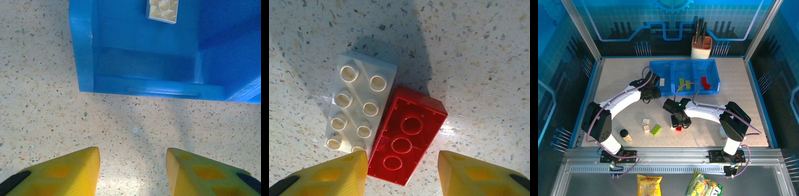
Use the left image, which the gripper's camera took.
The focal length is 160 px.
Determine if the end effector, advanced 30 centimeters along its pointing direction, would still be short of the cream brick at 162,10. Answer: No
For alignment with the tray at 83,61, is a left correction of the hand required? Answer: Yes
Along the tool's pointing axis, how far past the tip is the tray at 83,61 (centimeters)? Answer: About 3.8 centimeters
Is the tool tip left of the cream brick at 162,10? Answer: Yes
